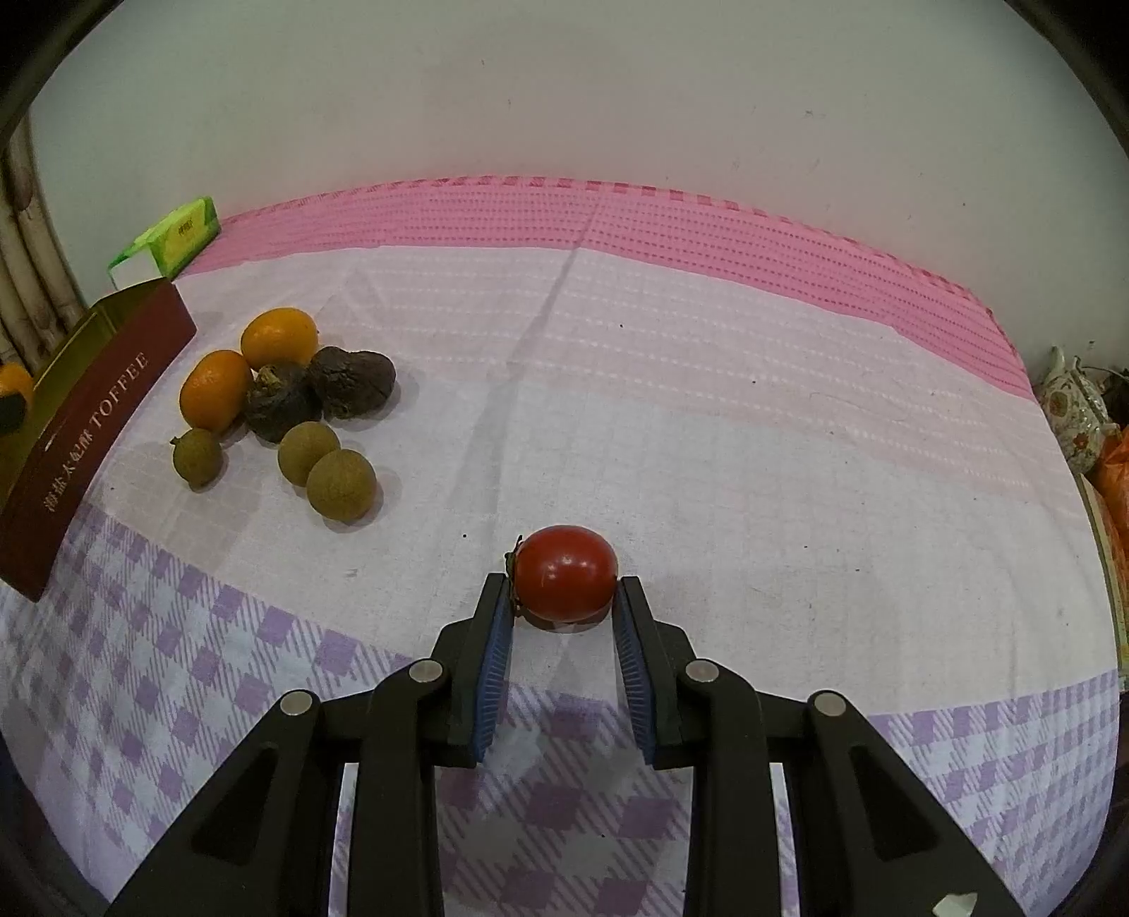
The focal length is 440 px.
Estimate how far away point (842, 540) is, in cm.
14.1
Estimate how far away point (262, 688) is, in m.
0.104
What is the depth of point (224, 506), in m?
0.142
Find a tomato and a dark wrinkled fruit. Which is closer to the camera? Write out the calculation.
Tomato: pixel (566, 568), depth ≈ 11.0 cm
Dark wrinkled fruit: pixel (354, 383), depth ≈ 15.1 cm
Depths: 11.0 < 15.1
Closer to the camera: tomato
